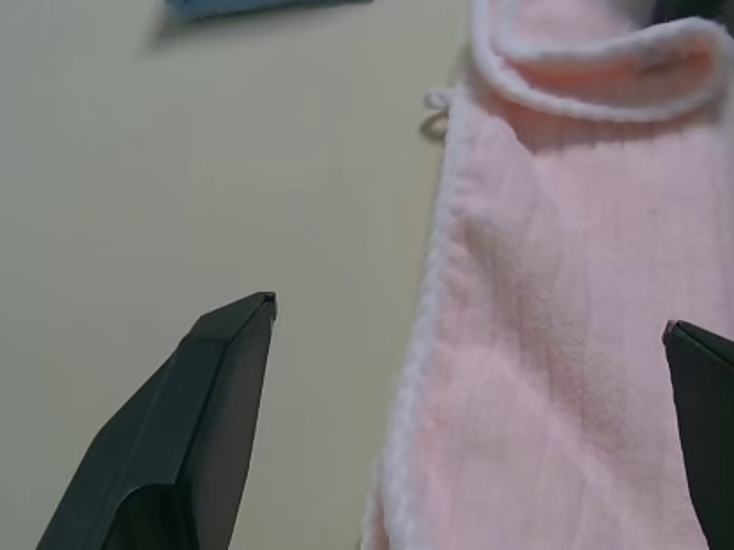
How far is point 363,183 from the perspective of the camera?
1.070 feet

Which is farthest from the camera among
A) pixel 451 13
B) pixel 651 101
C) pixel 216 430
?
pixel 451 13

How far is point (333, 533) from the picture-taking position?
0.691 ft

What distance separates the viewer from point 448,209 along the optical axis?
0.264m

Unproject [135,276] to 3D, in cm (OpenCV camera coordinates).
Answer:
(-10.4, 0.1, 32.0)

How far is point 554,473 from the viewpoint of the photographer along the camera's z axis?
0.198 metres

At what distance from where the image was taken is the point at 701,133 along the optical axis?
27.8cm

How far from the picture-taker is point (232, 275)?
1.000ft

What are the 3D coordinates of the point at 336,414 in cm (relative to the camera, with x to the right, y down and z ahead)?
(-1.0, 4.8, 24.0)

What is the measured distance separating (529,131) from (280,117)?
0.474 ft

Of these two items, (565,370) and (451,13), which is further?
(451,13)

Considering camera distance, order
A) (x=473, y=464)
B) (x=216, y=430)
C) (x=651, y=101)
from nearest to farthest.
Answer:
(x=216, y=430), (x=473, y=464), (x=651, y=101)

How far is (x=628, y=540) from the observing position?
181 millimetres

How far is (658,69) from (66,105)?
35.1 centimetres

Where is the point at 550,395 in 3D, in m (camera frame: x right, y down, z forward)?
(0.058, 0.038, 0.217)

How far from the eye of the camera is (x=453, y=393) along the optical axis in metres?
0.222

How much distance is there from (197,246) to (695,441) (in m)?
0.256

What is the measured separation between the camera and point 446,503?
19.4 centimetres

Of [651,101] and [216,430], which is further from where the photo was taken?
[651,101]

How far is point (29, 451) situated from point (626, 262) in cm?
22.8

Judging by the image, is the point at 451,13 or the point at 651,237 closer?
the point at 651,237

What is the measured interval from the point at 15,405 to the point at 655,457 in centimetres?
23.9

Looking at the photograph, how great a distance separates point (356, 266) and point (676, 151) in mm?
137
